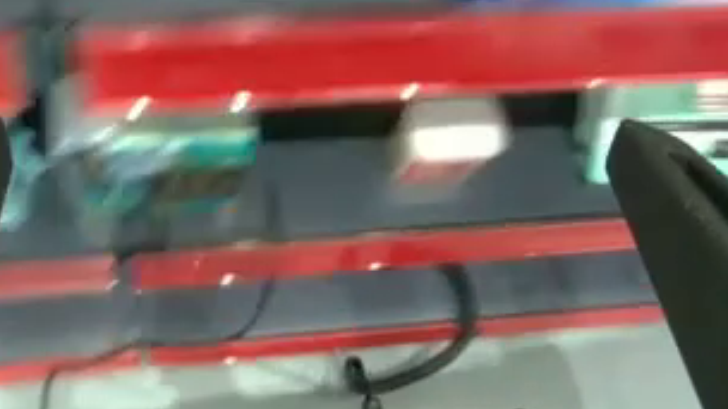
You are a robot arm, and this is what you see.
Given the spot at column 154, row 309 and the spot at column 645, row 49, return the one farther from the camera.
Between the spot at column 645, row 49 and the spot at column 154, row 309, the one that lies farther from the camera is the spot at column 154, row 309.

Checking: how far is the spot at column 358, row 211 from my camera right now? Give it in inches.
From the lens, the spot at column 358, row 211 is about 28.6 inches away.

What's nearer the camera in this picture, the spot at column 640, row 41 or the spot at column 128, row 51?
Between the spot at column 640, row 41 and the spot at column 128, row 51, the one that comes first in depth is the spot at column 128, row 51.

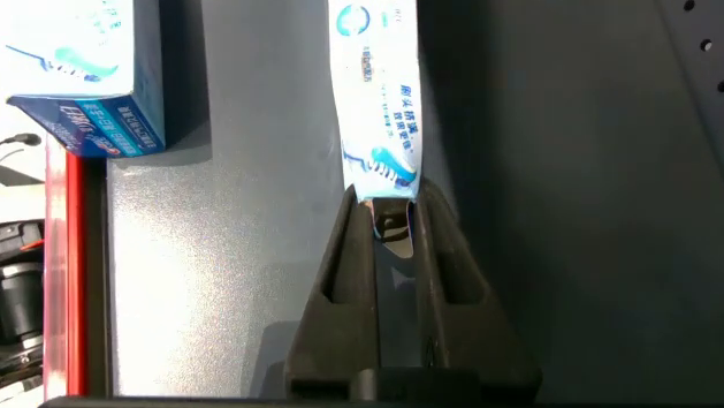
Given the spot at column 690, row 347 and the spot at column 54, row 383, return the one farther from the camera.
Between the spot at column 54, row 383 and the spot at column 690, row 347, the one that lies farther from the camera is the spot at column 690, row 347.

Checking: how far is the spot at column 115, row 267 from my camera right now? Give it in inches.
From the lens, the spot at column 115, row 267 is about 5.0 inches away.

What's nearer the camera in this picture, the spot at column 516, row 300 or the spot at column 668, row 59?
Between the spot at column 516, row 300 and the spot at column 668, row 59, the one that comes first in depth is the spot at column 516, row 300.

